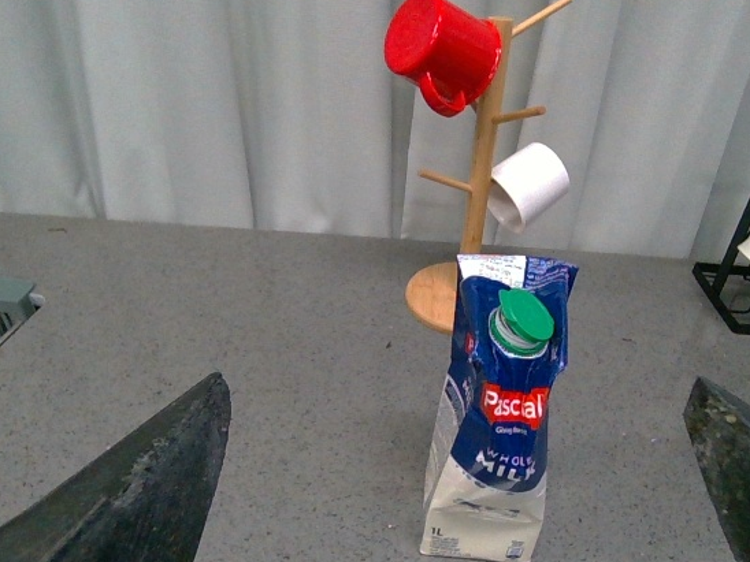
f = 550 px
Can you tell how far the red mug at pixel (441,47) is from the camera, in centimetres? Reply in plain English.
From the viewpoint of this photo, the red mug at pixel (441,47) is 41.0 centimetres away.
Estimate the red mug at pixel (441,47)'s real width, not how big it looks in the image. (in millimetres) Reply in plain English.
The physical width of the red mug at pixel (441,47) comes out to 93 millimetres.
